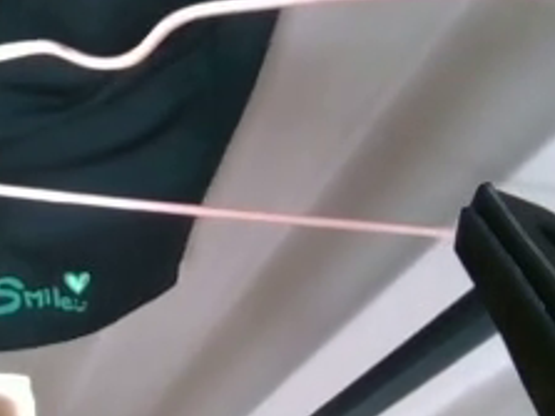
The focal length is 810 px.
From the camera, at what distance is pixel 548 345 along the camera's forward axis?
0.475ft

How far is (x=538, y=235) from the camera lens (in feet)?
0.538

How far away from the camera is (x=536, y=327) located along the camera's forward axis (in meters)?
0.149

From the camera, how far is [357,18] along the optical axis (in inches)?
22.38

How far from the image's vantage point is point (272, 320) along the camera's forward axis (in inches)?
30.34

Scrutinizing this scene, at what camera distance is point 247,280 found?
0.762 m

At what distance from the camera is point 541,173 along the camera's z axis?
0.553 m

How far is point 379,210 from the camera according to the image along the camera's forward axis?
642 millimetres

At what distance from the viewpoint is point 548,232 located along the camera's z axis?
0.539ft
